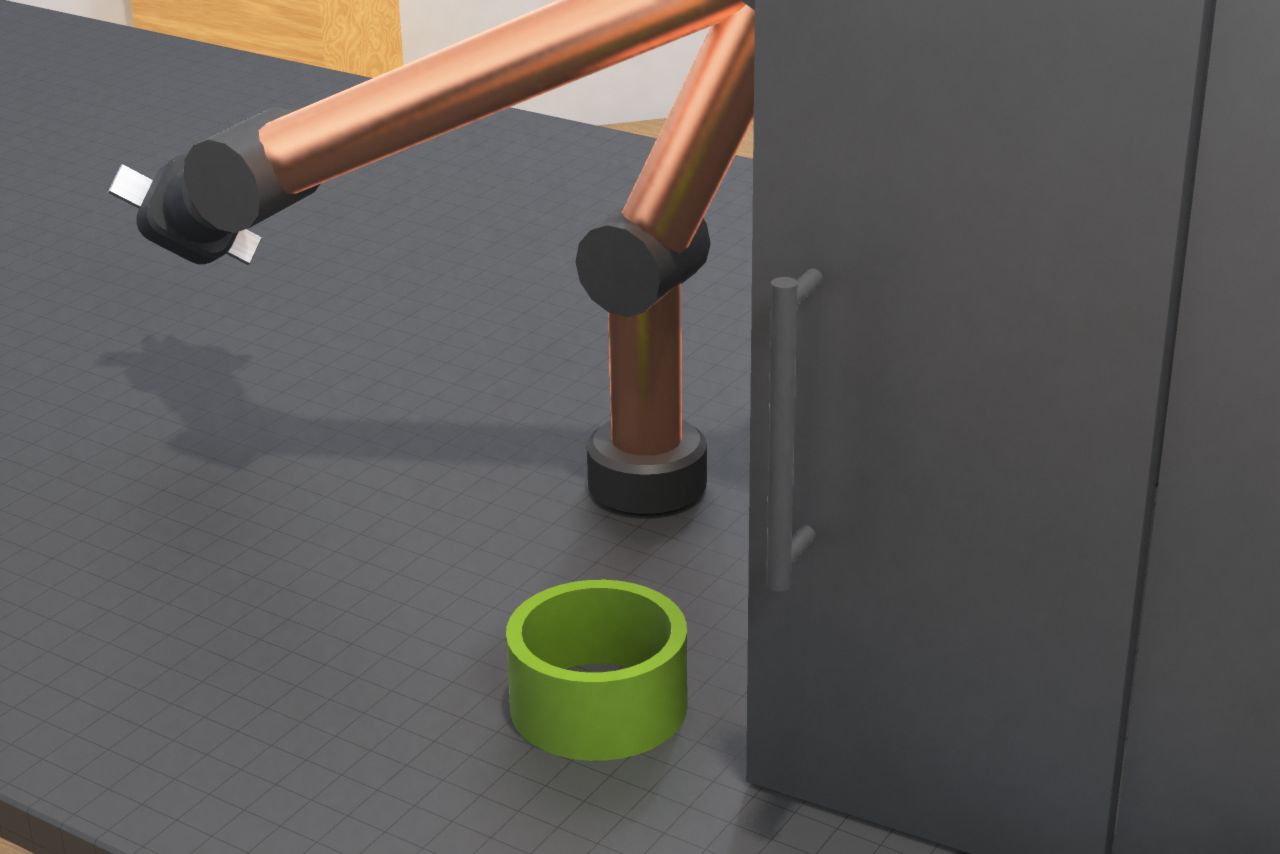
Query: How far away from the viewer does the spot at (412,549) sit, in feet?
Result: 4.0
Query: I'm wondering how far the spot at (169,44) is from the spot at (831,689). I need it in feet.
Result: 4.3
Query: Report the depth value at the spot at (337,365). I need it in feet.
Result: 4.7
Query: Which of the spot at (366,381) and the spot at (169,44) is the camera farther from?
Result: spot at (169,44)
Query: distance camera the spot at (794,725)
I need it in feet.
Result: 3.2
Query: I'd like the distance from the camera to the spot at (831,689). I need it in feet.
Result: 3.2
